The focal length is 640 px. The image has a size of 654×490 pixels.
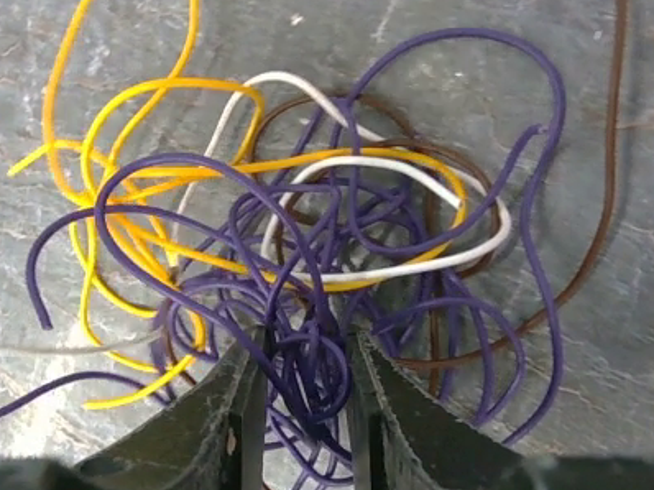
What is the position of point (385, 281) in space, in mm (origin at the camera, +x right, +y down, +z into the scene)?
(14, 9, 159)

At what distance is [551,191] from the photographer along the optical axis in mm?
145

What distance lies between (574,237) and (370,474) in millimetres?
85

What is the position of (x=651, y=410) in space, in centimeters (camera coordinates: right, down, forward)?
(7.2, 3.6, 14.1)

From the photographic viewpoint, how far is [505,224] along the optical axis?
0.147m

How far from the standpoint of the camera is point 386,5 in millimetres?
156

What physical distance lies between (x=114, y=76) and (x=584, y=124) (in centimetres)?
13.2

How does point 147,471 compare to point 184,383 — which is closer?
point 147,471

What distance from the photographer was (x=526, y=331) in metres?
0.151

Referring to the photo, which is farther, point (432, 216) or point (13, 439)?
point (13, 439)

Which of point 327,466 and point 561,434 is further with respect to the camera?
point 327,466

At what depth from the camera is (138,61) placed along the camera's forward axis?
18.8 centimetres

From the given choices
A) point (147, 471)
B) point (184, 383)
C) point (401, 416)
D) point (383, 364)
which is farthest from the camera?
point (184, 383)

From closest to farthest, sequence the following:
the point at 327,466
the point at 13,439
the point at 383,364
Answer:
the point at 383,364, the point at 327,466, the point at 13,439

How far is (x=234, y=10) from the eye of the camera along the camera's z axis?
0.173 metres

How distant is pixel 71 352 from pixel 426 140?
5.39 inches

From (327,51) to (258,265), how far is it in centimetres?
5.8

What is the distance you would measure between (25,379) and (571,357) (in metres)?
0.181

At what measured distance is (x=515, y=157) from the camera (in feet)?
0.481

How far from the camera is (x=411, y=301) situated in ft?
0.515

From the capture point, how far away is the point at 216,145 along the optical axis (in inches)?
7.09

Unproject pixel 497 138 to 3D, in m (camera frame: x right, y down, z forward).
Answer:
(0.039, -0.024, 0.149)
